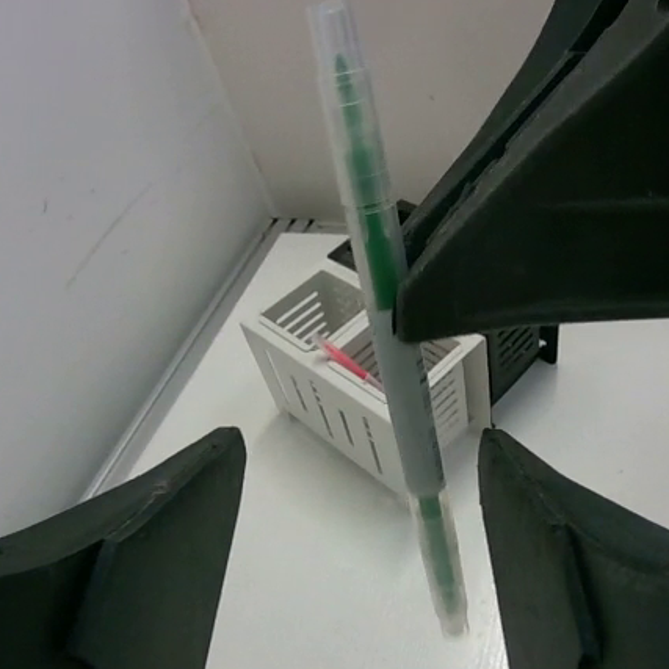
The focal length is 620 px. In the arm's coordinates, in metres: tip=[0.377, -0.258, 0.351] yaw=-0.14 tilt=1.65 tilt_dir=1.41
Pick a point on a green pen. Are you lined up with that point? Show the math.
Green pen: pixel (348, 101)
Spot straight below the gripper: below the image
Gap right in the image ≈ 0.015 m
Gap up in the image ≈ 0.012 m
Image right, in the arm's axes = (cos(yaw), sin(yaw)) = (cos(-0.14), sin(-0.14)) = (0.990, -0.140)
Image up, in the arm's axes = (-sin(yaw), cos(yaw)) = (0.140, 0.990)
Move = gap right × image right + gap up × image up = 0.015 × (0.990, -0.140) + 0.012 × (0.140, 0.990) = (0.017, 0.010) m
Target = tip + move = (0.377, -0.258) + (0.017, 0.010) = (0.394, -0.248) m
Distance to move = √(0.017² + 0.010²) = 0.01972 m
Lined up (within 0.02 m)? 0.01972 < 0.02, so yes
